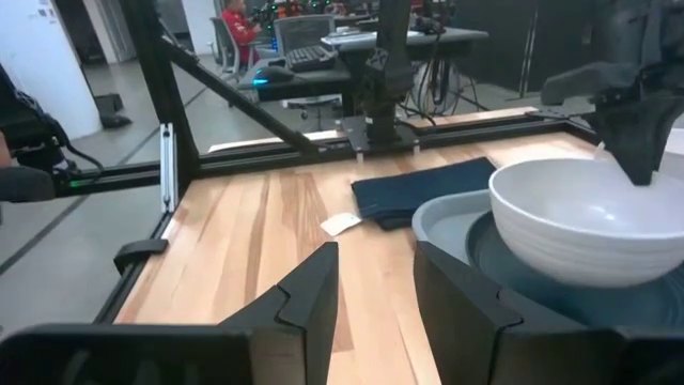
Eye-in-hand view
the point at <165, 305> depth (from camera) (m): 0.36
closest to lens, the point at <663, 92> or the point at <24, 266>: point at <663, 92>
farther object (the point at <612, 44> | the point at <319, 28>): point at <319, 28>
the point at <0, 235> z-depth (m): 2.29
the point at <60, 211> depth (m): 2.53
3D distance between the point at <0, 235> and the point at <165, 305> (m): 2.86
